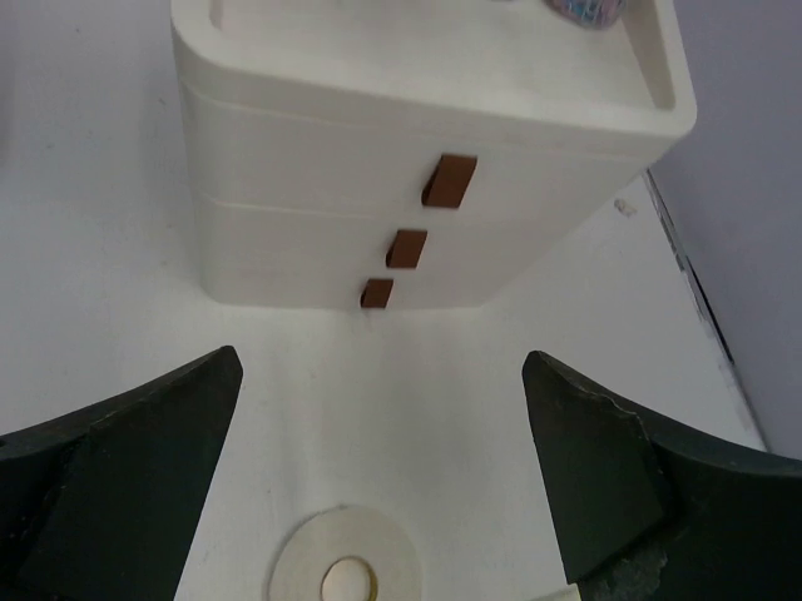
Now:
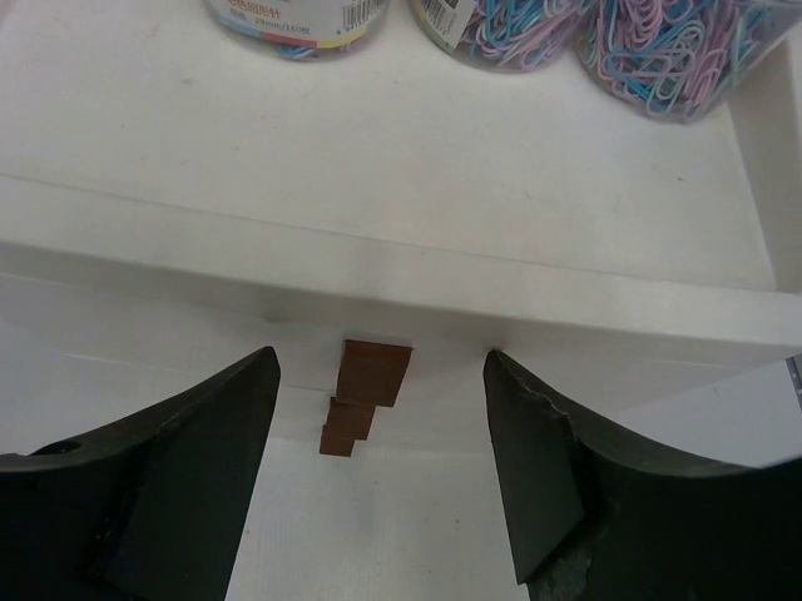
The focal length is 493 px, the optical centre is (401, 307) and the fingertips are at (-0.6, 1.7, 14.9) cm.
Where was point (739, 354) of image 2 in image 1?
[645, 146]
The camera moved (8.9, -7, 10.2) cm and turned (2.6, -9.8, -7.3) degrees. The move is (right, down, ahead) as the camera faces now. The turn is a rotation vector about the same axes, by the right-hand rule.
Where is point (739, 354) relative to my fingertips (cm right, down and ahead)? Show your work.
Same point in image 1: (645, 146)
Lens distortion: small
With the camera's turn undone = (645, 146) rotated by (-2.6, 9.8, 7.3) degrees = (776, 195)
Shift in y = 195 − 354 = -159 px
Pixels from centre = 195 − 307 = -112 px
Depth = (focal length × move down − pixels from centre × move ahead) / shift = (493 × (-7) − (-112) × 10.2) / (-159) = (-3451 − (-1142.4)) / (-159) = -2308.6 / (-159) = 14.5 cm
Right of the camera ≈ 10.1 cm
Down from the camera ≈ 1.4 cm
Offset = (right, down, depth) − fingertips = (10.1, 1.4, 14.5) − (-0.6, 1.7, 14.9) = (10.7, -0.3, -0.4) cm
Between the fingers? no
